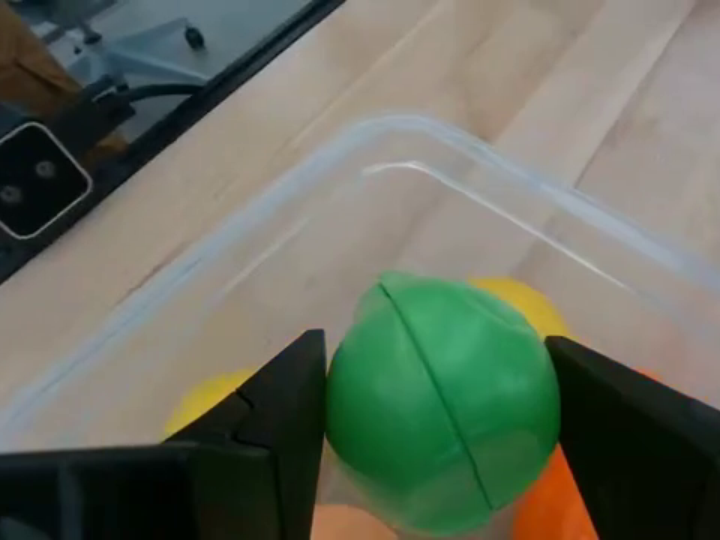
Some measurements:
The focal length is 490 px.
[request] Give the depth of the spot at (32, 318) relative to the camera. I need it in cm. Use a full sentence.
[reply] The spot at (32, 318) appears at a camera distance of 22.4 cm.
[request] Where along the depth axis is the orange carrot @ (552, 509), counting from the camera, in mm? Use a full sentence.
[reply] The distance from the camera to the orange carrot @ (552, 509) is 130 mm.
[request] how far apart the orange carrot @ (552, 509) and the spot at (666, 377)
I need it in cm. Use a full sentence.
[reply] In the real scene, the orange carrot @ (552, 509) and the spot at (666, 377) are separated by 8.4 cm, point to point.
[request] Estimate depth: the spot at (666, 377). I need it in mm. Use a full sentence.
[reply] The spot at (666, 377) has a depth from the camera of 177 mm.
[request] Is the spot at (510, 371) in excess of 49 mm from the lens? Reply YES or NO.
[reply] YES
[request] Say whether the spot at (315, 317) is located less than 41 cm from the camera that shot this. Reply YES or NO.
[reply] YES
